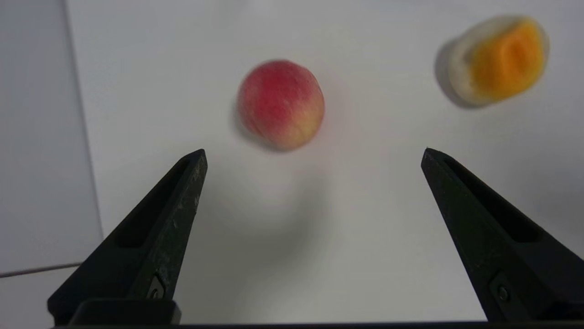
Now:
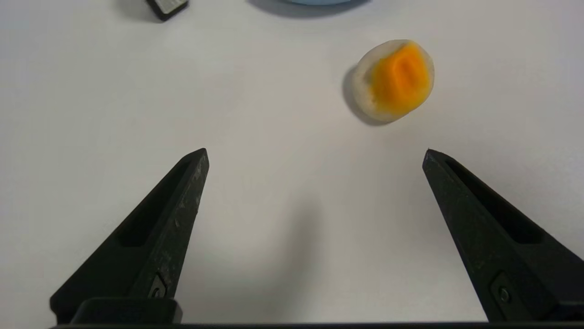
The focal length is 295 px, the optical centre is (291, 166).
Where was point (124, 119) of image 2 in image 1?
[216, 92]
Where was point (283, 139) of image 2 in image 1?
[370, 118]
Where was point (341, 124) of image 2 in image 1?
[431, 105]
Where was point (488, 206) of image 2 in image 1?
on the gripper
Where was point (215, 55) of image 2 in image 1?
[301, 27]
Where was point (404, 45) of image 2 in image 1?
[519, 23]
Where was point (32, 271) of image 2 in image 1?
hidden
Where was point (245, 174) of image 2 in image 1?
[332, 151]
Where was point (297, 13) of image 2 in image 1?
out of view
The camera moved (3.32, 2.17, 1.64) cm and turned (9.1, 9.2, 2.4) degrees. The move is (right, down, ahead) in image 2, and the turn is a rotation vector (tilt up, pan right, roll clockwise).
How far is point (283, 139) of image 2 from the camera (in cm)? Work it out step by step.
In image 1: (370, 118)
Lens distortion: small
Corrected for the turn = (370, 118) rotated by (-9.1, -9.2, -2.4) degrees = (319, 164)
Disparity in x = 319 - 283 = 36 px
Pixels from centre = 319 - 291 = 28 px
Depth = (focal length * move right - pixels from centre * move ahead) / disparity = (295 * 3.32 - 28 * 1.64) / 36 = (979.4 - 45.92) / 36 = 933.48 / 36 = 25.9 cm
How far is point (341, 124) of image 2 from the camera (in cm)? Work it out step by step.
In image 1: (431, 105)
Lens distortion: small
Corrected for the turn = (431, 105) rotated by (-9.1, -9.2, -2.4) degrees = (373, 151)
Disparity in x = 373 - 341 = 32 px
Pixels from centre = 373 - 291 = 82 px
Depth = (focal length * move right - pixels from centre * move ahead) / disparity = (295 * 3.32 - 82 * 1.64) / 32 = (979.4 - 134.48) / 32 = 844.92 / 32 = 26.4 cm
